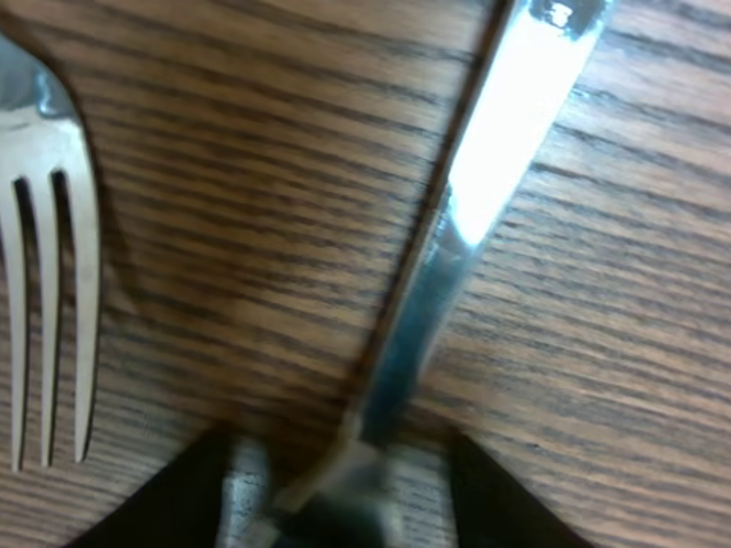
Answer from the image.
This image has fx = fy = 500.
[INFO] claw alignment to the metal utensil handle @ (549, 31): right by 0.033 m, then up by 0.073 m
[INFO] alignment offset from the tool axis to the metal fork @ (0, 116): left by 0.053 m, then up by 0.061 m
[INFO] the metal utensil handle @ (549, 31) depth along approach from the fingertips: 0.014 m
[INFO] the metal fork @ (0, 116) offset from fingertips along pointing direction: 0.011 m
